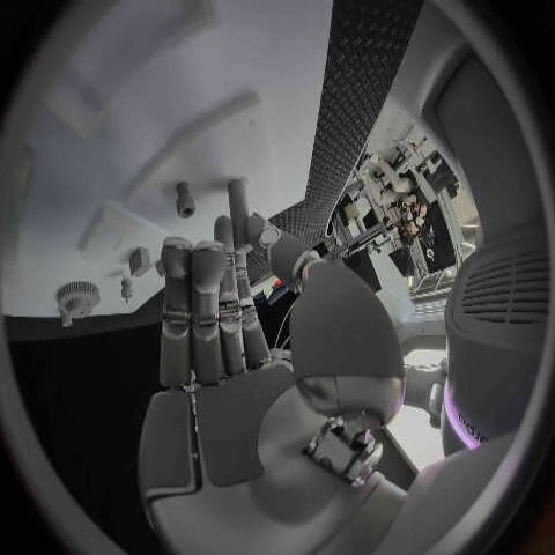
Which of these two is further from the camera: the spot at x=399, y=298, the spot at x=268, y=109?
the spot at x=399, y=298
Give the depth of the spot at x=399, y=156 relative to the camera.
161.5 cm
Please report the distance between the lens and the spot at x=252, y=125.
8.8 cm
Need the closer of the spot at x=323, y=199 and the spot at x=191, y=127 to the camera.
the spot at x=191, y=127
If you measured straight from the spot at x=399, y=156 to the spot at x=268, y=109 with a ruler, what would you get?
279.7 cm
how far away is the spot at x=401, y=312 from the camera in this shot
292.3 cm
